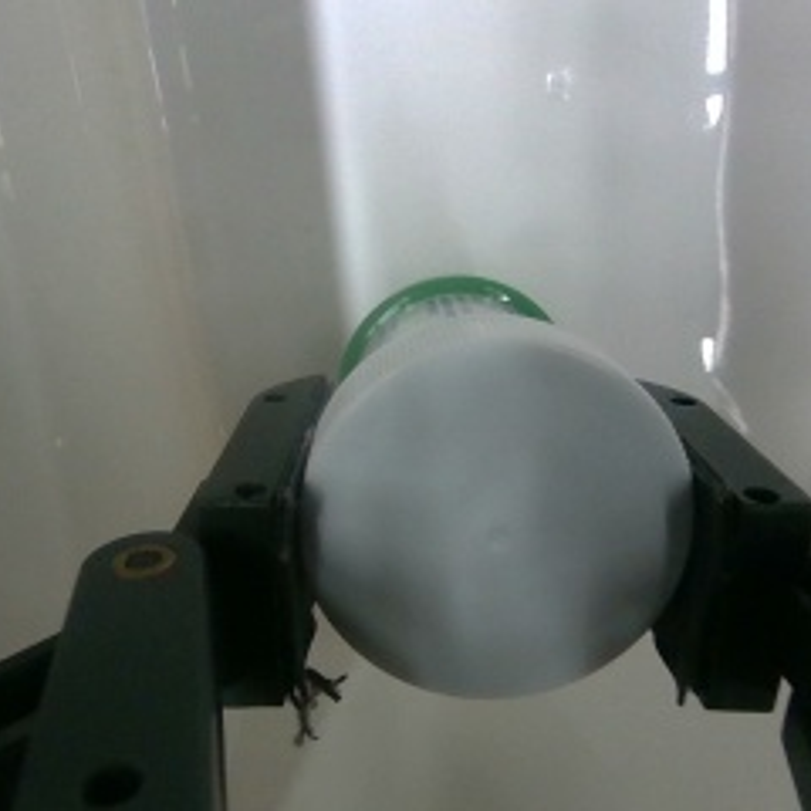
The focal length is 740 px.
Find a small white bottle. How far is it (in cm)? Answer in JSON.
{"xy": [501, 474], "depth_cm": 7.7}
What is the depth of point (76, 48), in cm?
13.4
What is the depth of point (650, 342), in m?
0.156
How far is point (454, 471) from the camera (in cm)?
7.7
